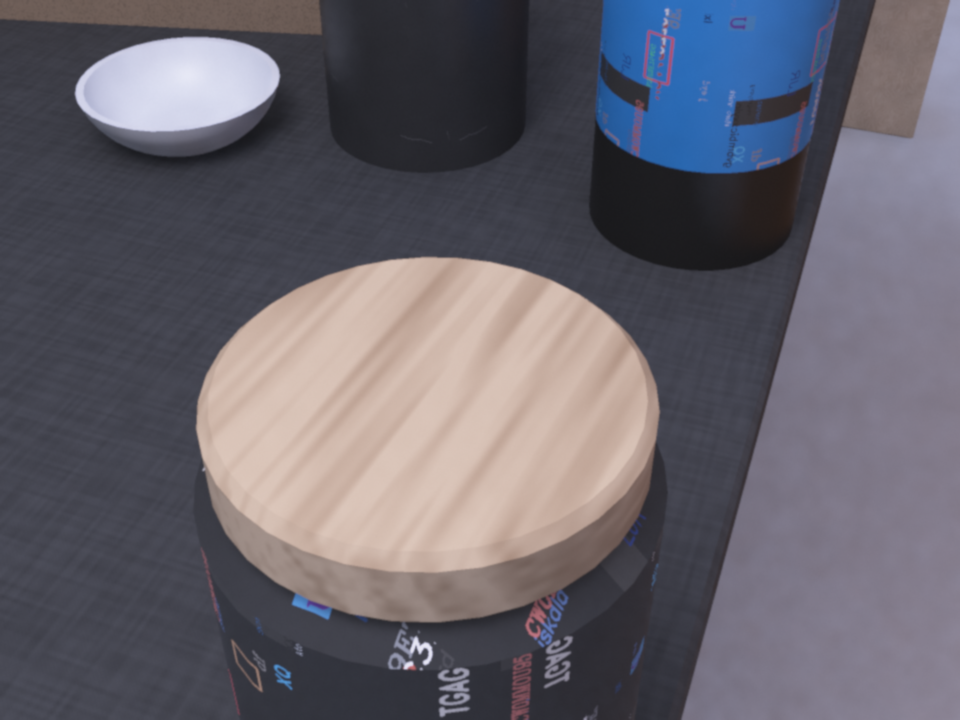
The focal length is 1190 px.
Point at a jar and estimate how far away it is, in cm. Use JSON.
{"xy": [431, 499], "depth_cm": 17.1}
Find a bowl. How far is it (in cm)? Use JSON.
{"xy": [179, 94], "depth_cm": 50.7}
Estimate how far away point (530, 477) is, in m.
0.17
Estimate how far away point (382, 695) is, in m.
0.18
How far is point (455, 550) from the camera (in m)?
0.16
